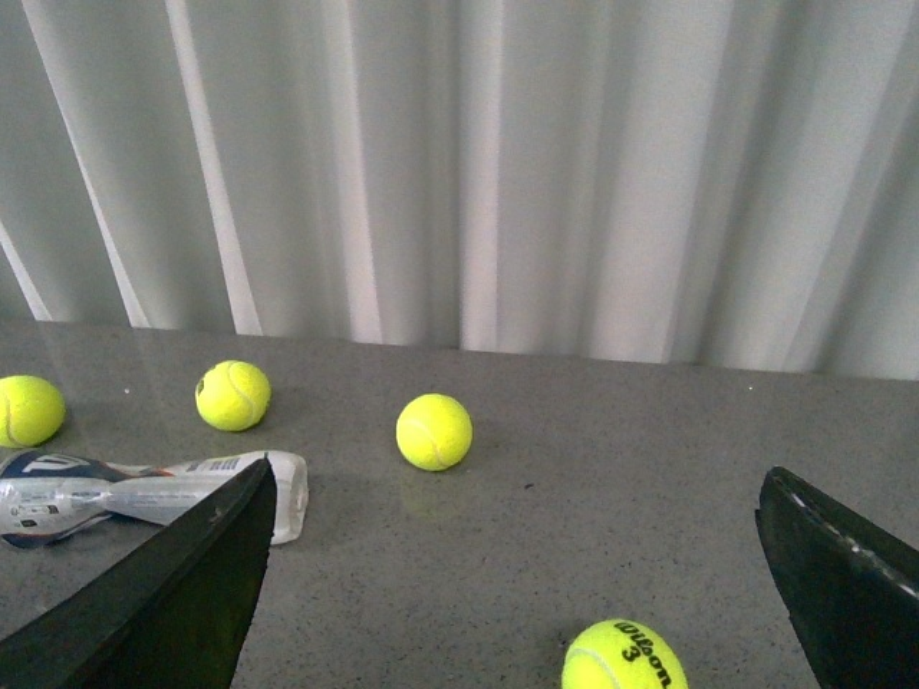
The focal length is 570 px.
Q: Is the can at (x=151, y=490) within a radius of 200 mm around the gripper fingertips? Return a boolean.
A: False
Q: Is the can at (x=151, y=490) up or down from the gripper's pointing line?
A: Down
